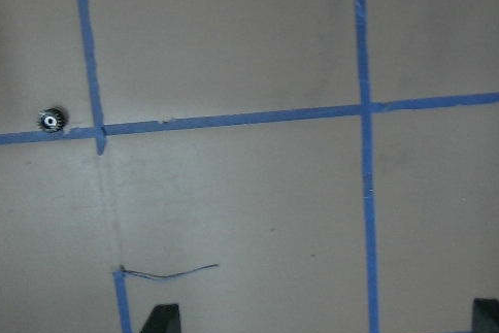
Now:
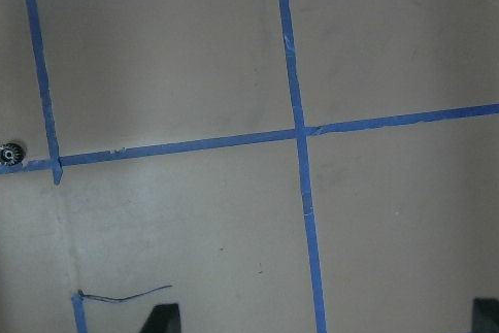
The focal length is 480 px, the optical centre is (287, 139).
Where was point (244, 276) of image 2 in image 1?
[296, 259]
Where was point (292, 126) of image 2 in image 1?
[357, 101]
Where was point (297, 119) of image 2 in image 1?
[363, 93]
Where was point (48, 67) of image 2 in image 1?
[93, 26]
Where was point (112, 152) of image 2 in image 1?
[161, 122]
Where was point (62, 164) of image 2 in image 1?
[106, 133]
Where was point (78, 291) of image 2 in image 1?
[120, 266]
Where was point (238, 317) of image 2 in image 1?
[288, 300]
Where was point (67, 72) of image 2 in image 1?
[114, 33]
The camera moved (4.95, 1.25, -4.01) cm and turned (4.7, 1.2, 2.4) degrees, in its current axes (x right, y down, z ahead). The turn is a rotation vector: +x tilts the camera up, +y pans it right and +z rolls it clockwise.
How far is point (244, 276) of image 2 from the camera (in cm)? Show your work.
Match in image 1: (296, 259)
Lens distortion: small
With the camera's turn undone = (296, 259) rotated by (-4.7, -1.2, -2.4) degrees = (292, 301)
Parallax in x = 292 − 244 = 48 px
Pixels from centre = 292 − 287 = 5 px
Depth = (focal length × move right − pixels from centre × move ahead) ÷ parallax = (480 × 4.95 − 5 × (-4.01)) ÷ 48 = (2376 − (-20.05)) ÷ 48 = 2396.05 ÷ 48 = 49.9 cm
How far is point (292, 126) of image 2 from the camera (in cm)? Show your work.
Match in image 1: (357, 101)
Lens distortion: small
With the camera's turn undone = (357, 101) rotated by (-4.7, -1.2, -2.4) degrees = (346, 138)
Parallax in x = 346 − 292 = 54 px
Pixels from centre = 346 − 287 = 59 px
Depth = (focal length × move right − pixels from centre × move ahead) ÷ parallax = (480 × 4.95 − 59 × (-4.01)) ÷ 54 = (2376 − (-236.59)) ÷ 54 = 2612.59 ÷ 54 = 48.4 cm
